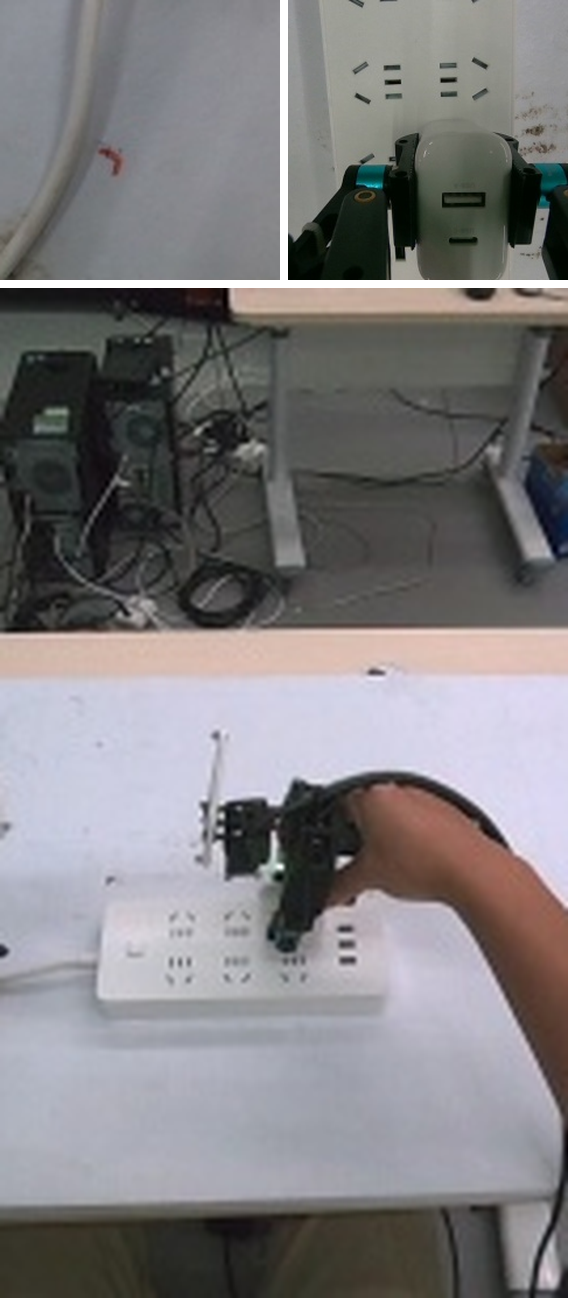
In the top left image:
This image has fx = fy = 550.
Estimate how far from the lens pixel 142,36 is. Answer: Around 19.8 cm.
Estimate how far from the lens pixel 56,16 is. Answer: Around 19.3 cm.
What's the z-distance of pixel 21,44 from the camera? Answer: Around 19.3 cm.
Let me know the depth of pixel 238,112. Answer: Around 20.5 cm.
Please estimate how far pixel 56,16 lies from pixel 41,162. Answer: Around 5.3 cm.
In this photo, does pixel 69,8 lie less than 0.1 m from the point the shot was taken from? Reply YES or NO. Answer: NO.
